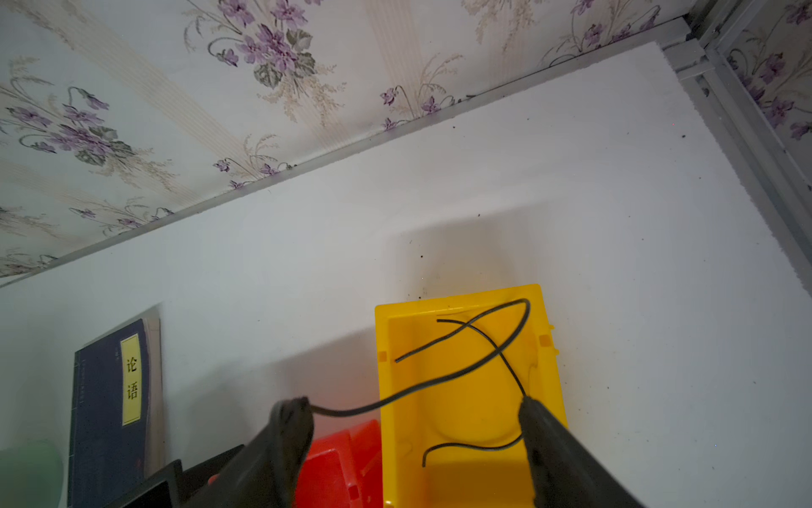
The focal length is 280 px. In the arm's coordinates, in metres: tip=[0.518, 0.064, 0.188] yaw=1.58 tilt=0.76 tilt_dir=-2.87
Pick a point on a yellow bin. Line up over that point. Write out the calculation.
Yellow bin: pixel (466, 409)
Going straight down, the gripper lands at: (455, 364)
Error right in the image ≈ 0.009 m
Error up in the image ≈ -0.035 m
Image right, in the arm's axes = (cos(yaw), sin(yaw)) = (cos(1.58), sin(1.58)) = (-0.009, 1.000)
Image up, in the arm's axes = (-sin(yaw), cos(yaw)) = (-1.000, -0.009)
Move = error right * image right + error up * image up = 0.009 * (-0.009, 1.000) + (-0.035) * (-1.000, -0.009) = (0.035, 0.009) m
Target = tip + move = (0.518, 0.064) + (0.035, 0.009) = (0.553, 0.073) m
Distance to move = sqrt(0.035^2 + 0.009^2) = 0.036 m
Already lined up (within 0.02 m)? 0.036 >= 0.02, so no
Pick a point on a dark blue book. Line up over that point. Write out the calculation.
Dark blue book: pixel (116, 413)
Going straight down, the gripper lands at: (455, 364)
Error right in the image ≈ -0.390 m
Error up in the image ≈ -0.062 m
Image right, in the arm's axes = (cos(yaw), sin(yaw)) = (cos(1.58), sin(1.58)) = (-0.009, 1.000)
Image up, in the arm's axes = (-sin(yaw), cos(yaw)) = (-1.000, -0.009)
Move = error right * image right + error up * image up = -0.390 * (-0.009, 1.000) + (-0.062) * (-1.000, -0.009) = (0.066, -0.389) m
Target = tip + move = (0.518, 0.064) + (0.066, -0.389) = (0.584, -0.325) m
Distance to move = sqrt(0.066^2 + (-0.389)^2) = 0.395 m
Already lined up (within 0.02 m)? 0.395 >= 0.02, so no
